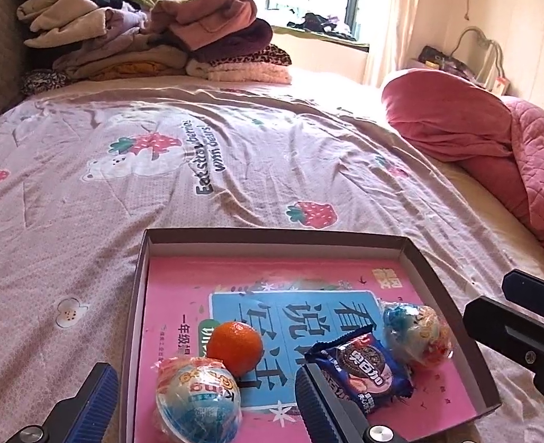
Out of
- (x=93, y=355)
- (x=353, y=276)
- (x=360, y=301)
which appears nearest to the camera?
(x=93, y=355)

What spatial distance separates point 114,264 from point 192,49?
3.043 ft

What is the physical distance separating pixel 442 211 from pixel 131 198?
0.500 meters

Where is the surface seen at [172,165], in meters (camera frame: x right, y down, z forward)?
(-0.143, -0.086, 0.462)

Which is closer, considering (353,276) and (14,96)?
(353,276)

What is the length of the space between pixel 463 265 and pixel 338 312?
0.247 metres

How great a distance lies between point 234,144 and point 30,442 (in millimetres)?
535

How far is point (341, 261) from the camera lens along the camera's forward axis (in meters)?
0.358

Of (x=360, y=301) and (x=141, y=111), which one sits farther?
(x=141, y=111)

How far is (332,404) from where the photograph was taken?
8.7 centimetres

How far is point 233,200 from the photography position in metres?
0.406

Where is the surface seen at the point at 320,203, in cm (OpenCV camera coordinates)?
(6.9, -2.7, 46.0)

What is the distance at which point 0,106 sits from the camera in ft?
2.415

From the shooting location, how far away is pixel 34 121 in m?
0.557

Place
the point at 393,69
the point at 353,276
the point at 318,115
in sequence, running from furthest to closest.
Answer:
the point at 393,69 > the point at 318,115 > the point at 353,276

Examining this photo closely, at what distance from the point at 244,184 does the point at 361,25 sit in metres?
3.367

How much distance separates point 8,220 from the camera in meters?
0.306

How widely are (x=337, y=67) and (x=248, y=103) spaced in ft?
7.761

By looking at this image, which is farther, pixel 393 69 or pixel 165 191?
pixel 393 69

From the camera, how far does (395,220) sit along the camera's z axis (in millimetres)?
469

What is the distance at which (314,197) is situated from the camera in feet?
1.536

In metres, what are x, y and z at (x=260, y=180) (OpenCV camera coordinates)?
(-0.016, -0.058, 0.470)
